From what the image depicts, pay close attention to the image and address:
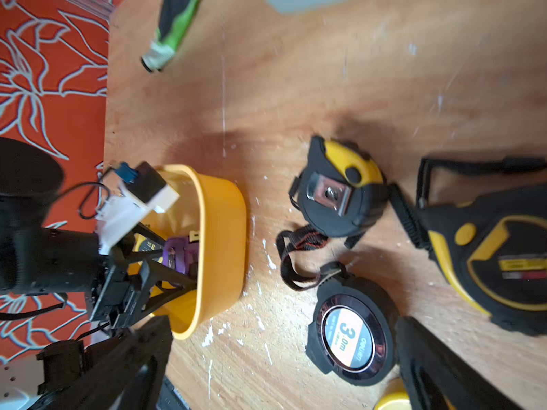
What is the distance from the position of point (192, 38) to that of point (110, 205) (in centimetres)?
26.7

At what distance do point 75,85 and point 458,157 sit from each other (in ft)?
2.906

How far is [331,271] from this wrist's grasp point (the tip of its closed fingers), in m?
0.090

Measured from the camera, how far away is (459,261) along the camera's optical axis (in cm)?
11.2

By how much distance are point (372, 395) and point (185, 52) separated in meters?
0.468

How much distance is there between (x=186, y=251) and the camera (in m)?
0.293

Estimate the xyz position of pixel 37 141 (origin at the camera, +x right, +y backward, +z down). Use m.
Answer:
(-0.600, -0.620, -0.151)

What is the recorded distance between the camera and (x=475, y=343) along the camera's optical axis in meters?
0.133

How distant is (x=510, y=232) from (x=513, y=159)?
4.7cm

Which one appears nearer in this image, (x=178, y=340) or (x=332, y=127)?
(x=332, y=127)

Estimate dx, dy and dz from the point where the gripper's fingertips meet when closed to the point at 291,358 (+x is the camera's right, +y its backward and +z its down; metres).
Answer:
(0.012, -0.129, 0.090)

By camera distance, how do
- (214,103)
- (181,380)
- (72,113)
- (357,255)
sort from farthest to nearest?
(72,113) → (181,380) → (214,103) → (357,255)

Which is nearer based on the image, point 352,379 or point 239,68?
point 352,379

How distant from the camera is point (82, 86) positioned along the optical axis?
2.198 feet

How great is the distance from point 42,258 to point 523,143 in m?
0.376

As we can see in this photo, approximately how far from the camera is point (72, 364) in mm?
436

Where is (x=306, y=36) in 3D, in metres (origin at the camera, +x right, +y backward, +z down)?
(0.032, -0.216, -0.151)

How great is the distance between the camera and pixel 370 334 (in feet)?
0.459

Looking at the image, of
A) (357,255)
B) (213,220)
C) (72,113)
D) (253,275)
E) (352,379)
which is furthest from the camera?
(72,113)

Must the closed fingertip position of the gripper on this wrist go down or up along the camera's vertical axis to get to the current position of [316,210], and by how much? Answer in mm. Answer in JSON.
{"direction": "up", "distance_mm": 45}

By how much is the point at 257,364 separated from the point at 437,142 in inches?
10.30

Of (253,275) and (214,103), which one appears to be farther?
(214,103)

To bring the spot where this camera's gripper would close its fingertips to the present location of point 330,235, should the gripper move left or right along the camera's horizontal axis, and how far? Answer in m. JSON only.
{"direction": "right", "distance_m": 0.036}

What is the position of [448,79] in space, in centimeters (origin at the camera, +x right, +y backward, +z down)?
(11.4, -14.1, -7.6)

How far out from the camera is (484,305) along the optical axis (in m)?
0.105

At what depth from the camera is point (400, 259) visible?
0.162 meters

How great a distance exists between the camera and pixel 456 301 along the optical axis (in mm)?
139
